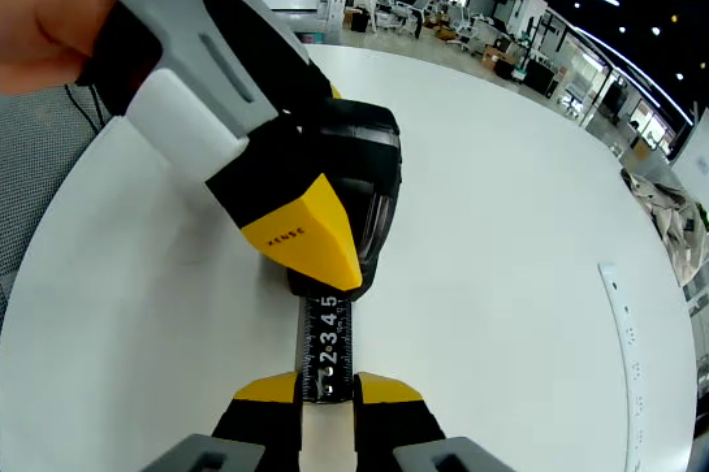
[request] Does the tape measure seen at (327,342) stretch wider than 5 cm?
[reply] No.
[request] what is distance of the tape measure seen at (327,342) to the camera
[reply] About 12.1 cm.
